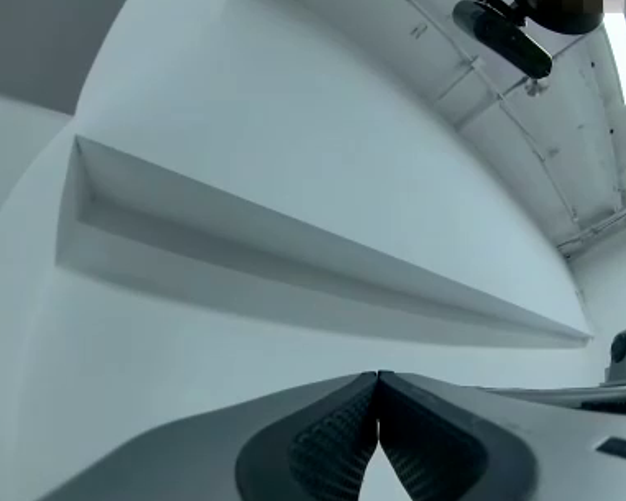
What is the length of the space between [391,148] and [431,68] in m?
1.187

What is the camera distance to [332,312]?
568mm

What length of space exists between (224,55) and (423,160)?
0.778 meters

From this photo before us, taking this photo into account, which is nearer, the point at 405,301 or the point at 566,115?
the point at 405,301

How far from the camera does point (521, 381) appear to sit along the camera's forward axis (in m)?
0.842

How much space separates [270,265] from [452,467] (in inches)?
20.29

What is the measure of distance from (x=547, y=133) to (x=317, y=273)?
274.9 cm

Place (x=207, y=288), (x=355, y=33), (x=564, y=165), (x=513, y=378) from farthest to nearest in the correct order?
1. (x=564, y=165)
2. (x=355, y=33)
3. (x=513, y=378)
4. (x=207, y=288)

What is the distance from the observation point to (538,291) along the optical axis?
105.7 centimetres

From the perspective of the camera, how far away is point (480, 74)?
1.251 meters

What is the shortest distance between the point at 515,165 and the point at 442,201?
190.3 cm

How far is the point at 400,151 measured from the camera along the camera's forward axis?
81.3cm

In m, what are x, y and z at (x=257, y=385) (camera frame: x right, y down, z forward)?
(-0.108, 0.241, 0.424)

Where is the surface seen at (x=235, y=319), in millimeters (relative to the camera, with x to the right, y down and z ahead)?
(-148, 128, 464)

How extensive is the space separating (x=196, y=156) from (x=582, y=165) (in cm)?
362.8

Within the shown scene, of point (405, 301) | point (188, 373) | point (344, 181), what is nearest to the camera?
point (188, 373)

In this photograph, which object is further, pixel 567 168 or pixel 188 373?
pixel 567 168

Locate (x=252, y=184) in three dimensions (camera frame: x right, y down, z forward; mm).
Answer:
(-105, -111, 423)

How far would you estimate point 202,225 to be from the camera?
0.481 meters

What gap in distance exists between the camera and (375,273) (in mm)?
601

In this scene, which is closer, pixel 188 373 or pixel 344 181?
pixel 188 373

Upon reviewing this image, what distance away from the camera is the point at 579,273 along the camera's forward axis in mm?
2778

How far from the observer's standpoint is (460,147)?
1454 millimetres
